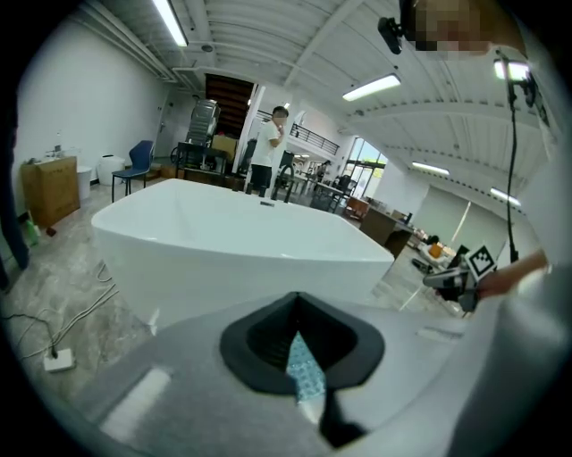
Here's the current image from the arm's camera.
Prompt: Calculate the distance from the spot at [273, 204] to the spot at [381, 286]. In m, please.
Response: Approximately 1.60 m.

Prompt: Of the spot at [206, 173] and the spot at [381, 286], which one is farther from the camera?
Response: The spot at [206, 173], by depth.

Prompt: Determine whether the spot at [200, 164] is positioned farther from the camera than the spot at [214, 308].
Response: Yes

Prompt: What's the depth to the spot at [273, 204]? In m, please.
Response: Approximately 1.03 m.

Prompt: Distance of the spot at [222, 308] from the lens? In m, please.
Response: About 0.46 m.

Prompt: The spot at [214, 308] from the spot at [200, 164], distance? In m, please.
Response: Roughly 3.29 m.

